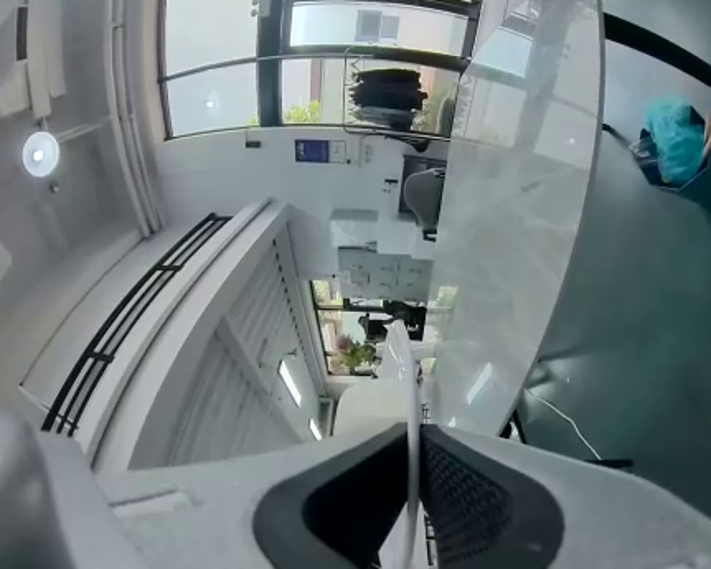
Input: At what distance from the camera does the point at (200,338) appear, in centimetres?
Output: 194.6 centimetres
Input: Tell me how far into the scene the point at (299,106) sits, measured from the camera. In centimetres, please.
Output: 301.6 centimetres
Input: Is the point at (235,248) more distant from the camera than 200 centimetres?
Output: yes
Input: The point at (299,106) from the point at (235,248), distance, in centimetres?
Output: 200.3 centimetres
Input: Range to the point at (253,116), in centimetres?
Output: 313.2 centimetres
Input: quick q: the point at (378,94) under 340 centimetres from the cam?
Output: yes
